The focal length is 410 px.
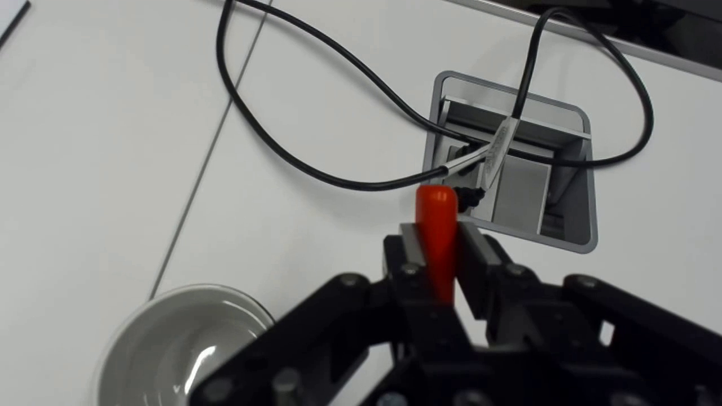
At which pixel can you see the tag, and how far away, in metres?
(499,148), 0.315 metres

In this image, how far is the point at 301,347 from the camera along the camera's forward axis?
3.70 inches

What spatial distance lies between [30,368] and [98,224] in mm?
97

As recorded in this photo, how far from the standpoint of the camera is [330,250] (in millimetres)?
317

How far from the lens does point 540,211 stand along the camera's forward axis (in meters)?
0.36

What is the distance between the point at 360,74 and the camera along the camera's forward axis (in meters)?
0.39

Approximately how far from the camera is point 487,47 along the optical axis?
1.415 feet

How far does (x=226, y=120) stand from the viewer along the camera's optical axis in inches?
13.70

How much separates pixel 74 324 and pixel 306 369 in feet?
0.82

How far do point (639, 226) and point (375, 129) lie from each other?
0.26 meters

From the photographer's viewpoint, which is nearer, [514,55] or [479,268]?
[479,268]

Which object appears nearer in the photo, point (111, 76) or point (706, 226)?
point (111, 76)

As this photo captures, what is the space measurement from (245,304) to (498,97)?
1.022ft

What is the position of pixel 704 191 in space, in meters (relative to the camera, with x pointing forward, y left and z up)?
(0.410, -0.339, 0.011)

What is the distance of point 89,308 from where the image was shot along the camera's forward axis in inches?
10.77

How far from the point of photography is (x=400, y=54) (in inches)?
16.04

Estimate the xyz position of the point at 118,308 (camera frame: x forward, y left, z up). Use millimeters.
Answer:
(276, 162, -71)
